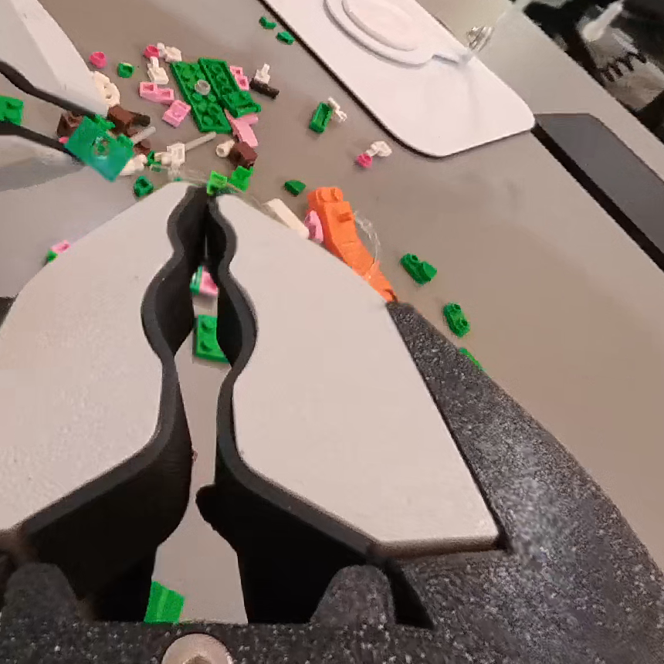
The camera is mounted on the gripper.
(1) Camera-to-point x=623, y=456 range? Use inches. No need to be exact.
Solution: 12 in.
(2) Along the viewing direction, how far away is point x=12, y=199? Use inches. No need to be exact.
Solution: 8 in.
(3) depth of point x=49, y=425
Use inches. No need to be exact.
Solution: 3 in.
